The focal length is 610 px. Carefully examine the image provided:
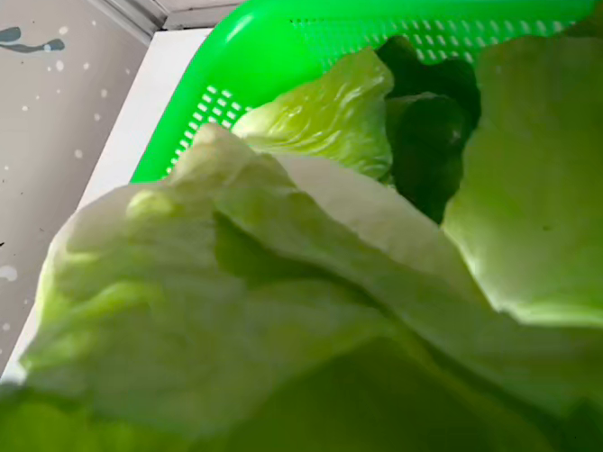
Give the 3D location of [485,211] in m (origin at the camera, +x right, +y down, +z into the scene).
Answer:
(0.066, -0.007, 0.266)

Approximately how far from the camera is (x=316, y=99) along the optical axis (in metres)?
0.366

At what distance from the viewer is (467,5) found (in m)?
0.331

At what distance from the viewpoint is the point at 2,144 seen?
0.642 metres

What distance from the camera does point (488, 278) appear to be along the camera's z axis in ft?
0.899

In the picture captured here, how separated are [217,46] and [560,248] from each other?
0.911 feet

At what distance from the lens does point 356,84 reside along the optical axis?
0.339m

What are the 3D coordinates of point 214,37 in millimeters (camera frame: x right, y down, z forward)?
(-65, -132, 445)

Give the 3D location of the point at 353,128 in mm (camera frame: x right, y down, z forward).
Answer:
(23, -48, 330)

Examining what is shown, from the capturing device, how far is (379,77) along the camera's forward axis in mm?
332

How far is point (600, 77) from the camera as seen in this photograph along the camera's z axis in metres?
0.216

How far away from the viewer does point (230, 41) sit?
0.441 metres

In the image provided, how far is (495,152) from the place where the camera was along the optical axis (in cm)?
25.3
